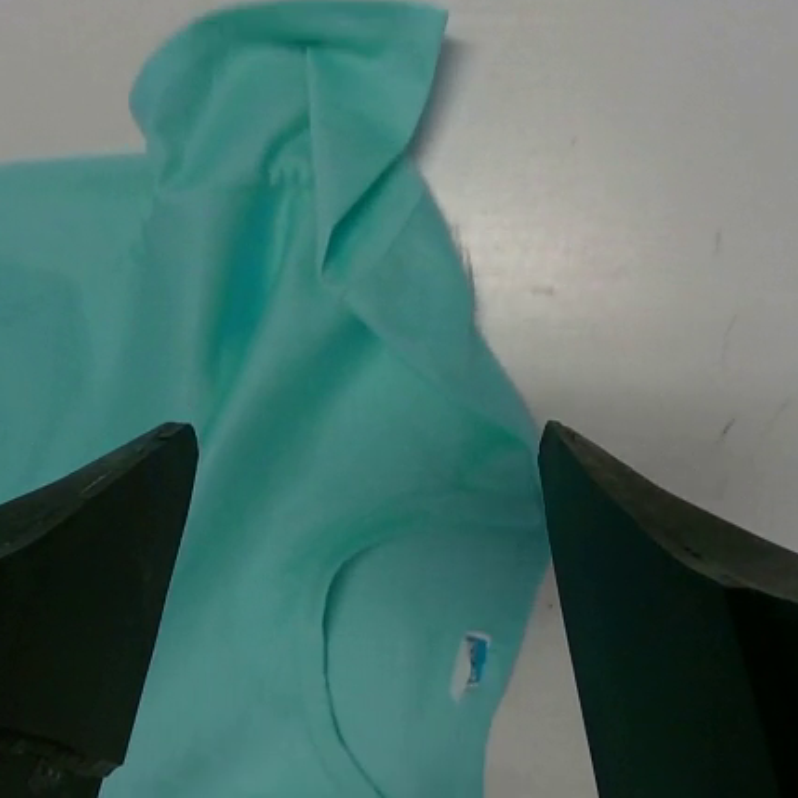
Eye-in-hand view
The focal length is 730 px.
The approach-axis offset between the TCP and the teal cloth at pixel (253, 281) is 6 inches.
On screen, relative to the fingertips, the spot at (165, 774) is lower.
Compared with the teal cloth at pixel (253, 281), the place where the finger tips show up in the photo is lower.
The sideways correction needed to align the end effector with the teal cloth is 2 inches to the left.
